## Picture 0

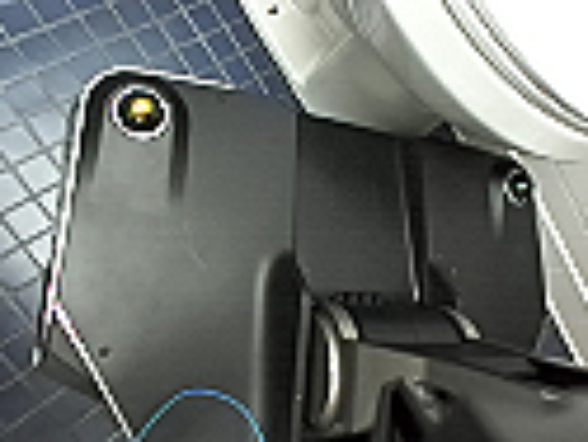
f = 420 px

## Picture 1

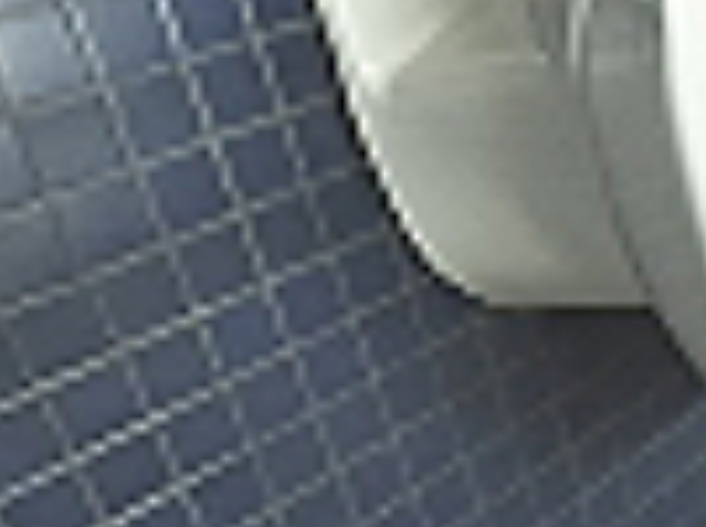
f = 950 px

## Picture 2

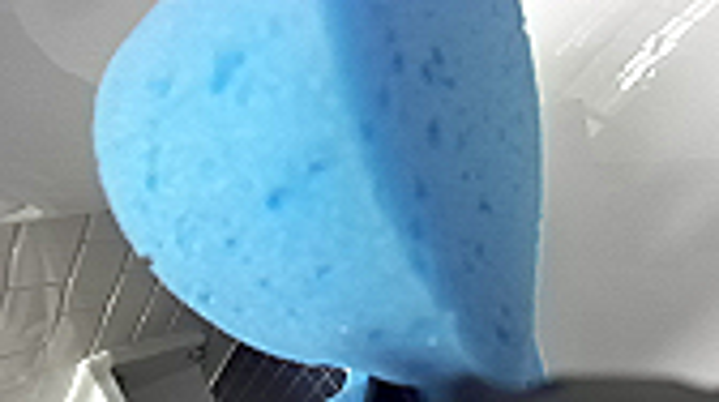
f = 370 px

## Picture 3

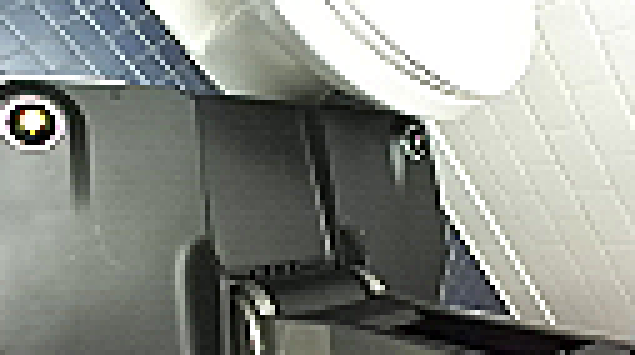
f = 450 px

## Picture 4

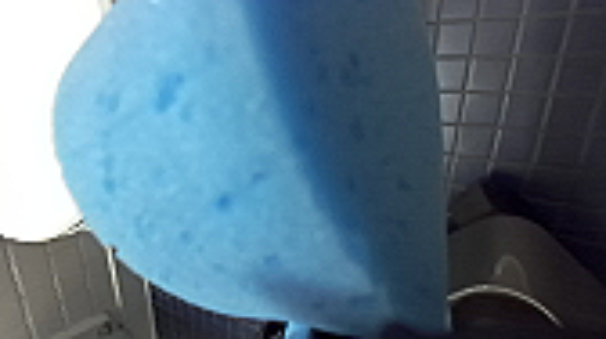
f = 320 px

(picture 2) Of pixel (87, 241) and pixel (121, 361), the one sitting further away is pixel (121, 361).
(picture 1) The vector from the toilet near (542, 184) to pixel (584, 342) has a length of 289 mm.
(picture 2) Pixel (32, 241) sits 525 mm from the camera.
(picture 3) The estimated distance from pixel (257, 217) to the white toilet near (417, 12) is 318 mm.
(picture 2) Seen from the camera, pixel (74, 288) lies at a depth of 616 mm.
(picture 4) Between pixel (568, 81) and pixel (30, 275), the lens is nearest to pixel (568, 81).
